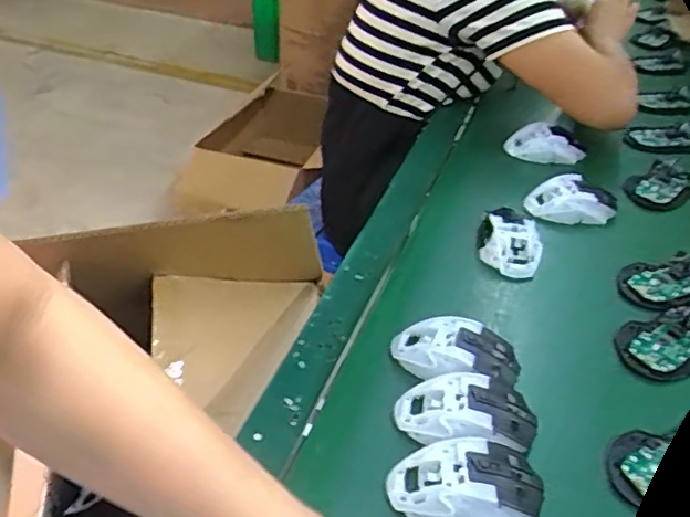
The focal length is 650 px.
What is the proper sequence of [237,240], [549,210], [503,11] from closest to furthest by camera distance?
1. [237,240]
2. [549,210]
3. [503,11]

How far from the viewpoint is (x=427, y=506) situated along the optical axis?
478 mm

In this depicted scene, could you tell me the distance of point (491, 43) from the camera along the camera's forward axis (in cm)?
90.7

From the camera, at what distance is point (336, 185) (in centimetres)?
114.4

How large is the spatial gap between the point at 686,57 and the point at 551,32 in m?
0.500

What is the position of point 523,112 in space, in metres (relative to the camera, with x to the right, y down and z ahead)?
(0.287, -0.235, 1.037)

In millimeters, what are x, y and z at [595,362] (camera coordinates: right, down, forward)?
(238, 99, 613)

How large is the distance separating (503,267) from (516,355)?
5.06 inches

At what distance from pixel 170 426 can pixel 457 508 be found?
0.825ft

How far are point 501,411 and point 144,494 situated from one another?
1.040ft

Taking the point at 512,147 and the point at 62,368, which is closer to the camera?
the point at 62,368

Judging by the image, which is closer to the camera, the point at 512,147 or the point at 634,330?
the point at 634,330

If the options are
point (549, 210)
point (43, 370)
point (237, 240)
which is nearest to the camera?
point (43, 370)

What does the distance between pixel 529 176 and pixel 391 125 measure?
25.7 centimetres

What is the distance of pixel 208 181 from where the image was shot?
2.019 m

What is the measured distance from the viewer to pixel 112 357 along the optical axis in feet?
1.038

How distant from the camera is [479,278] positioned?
0.702 metres

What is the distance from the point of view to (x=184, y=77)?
280.3 cm

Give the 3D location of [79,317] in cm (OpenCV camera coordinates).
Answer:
(-13.2, 2.9, 32.0)

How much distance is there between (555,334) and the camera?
64.3 cm

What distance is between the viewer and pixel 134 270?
65.1 cm

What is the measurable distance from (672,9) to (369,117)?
822 mm

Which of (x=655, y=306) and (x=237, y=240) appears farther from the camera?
(x=655, y=306)
